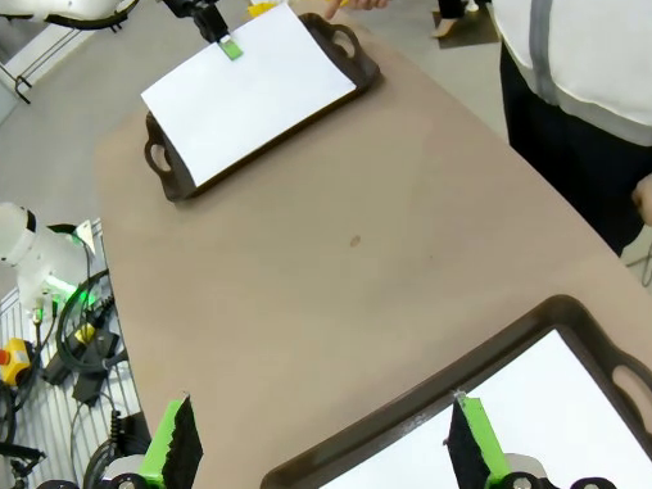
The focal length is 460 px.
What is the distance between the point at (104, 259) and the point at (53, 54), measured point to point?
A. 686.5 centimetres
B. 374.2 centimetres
B
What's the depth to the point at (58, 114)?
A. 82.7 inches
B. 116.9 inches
B
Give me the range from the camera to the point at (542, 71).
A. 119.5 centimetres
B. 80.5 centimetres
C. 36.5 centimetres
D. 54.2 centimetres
D
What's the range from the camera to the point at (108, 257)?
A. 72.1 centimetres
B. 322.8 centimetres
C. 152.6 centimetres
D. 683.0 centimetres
A
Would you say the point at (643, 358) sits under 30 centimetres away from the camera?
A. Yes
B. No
B
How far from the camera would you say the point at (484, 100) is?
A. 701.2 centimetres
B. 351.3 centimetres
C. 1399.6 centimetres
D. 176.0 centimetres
D
